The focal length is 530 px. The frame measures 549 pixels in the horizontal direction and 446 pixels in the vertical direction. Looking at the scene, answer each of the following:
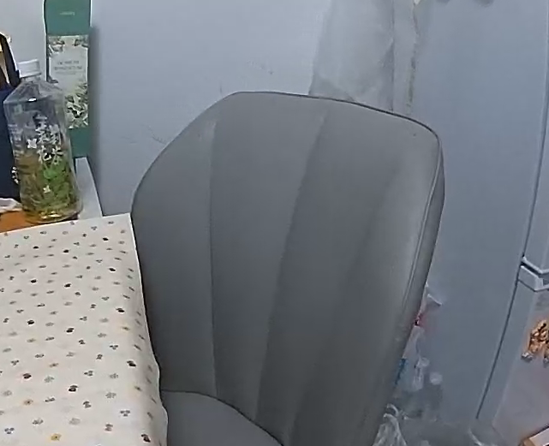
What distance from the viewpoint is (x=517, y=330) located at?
3.232 ft

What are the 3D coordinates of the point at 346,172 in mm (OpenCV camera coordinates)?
(87, -62, 631)

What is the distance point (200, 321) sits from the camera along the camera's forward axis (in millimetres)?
781

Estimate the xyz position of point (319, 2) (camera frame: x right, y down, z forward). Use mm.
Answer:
(122, -522, 1166)

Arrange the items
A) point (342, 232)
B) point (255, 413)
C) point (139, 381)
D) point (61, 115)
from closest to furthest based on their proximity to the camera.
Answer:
point (139, 381)
point (342, 232)
point (61, 115)
point (255, 413)

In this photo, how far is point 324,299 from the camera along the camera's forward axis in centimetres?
63.4

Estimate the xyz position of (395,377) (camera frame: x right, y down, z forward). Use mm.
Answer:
(127, 152, 514)

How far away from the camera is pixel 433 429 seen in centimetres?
104.9

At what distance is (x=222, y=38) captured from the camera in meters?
1.125

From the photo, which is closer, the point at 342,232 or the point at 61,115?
the point at 342,232

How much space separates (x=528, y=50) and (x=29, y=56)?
0.971 m

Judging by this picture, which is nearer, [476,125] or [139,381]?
[139,381]

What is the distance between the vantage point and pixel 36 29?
3.188 ft

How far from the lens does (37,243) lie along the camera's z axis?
624 mm

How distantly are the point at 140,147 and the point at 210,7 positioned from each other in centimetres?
35.6

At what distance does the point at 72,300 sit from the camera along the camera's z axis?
1.645 ft

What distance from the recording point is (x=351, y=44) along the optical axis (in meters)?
1.185

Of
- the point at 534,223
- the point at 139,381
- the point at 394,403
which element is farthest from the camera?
the point at 394,403

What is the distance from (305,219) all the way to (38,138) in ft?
1.217

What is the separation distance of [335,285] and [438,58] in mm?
702

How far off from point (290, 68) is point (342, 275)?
2.396ft

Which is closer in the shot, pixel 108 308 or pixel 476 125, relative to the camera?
pixel 108 308

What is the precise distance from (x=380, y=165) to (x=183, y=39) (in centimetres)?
68.3
